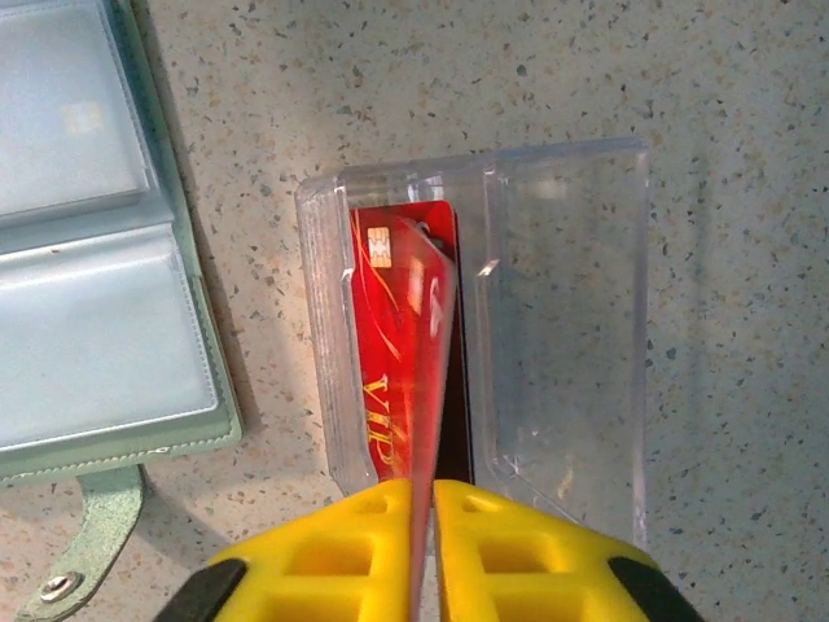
[request] how far do my fingers have to go to hit the card holder at pixel <105, 259>, each way
Report lengths in cm. Round it.
[reply] left: 10 / up: 2 / forward: 8
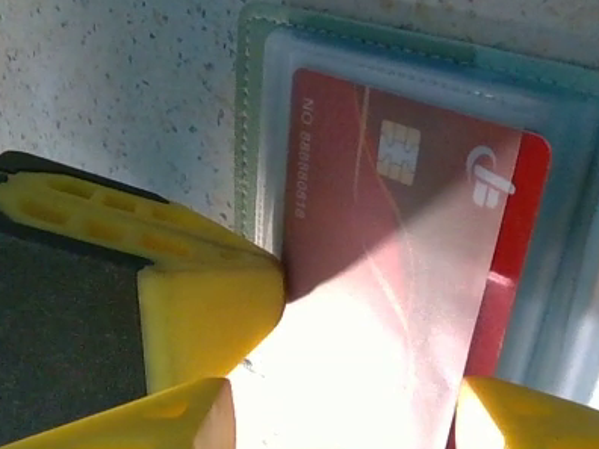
[request] how far do my fingers have to go to hit the top sleeve at pixel <380, 212>, each way
Report lengths in cm. Round it.
[reply] right: 1 / up: 2 / forward: 3
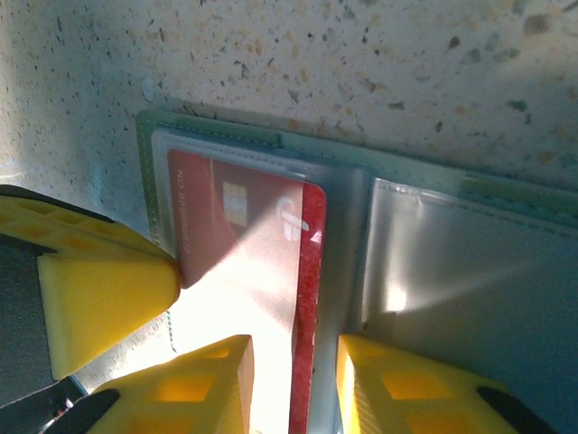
[request] how far do my fingers have to go to hit the red plastic credit card at pixel <245, 235>, each way
Report lengths in cm. Round it.
[reply] left: 1 / up: 3 / forward: 2
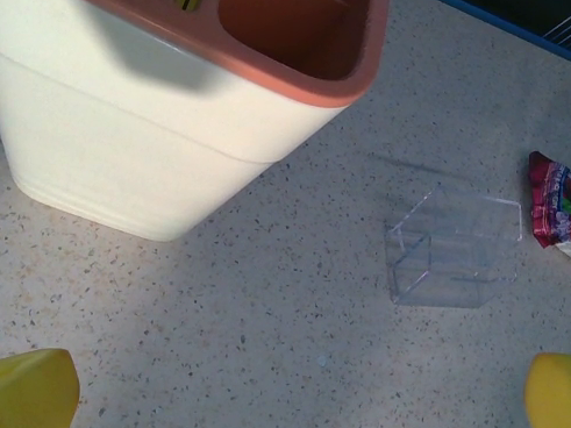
[request] how far do my fingers have to go to hit the orange-and-cream cup at pixel <155, 106>, each way
Report lengths in cm. Round it.
[reply] left: 5 / up: 3 / forward: 8
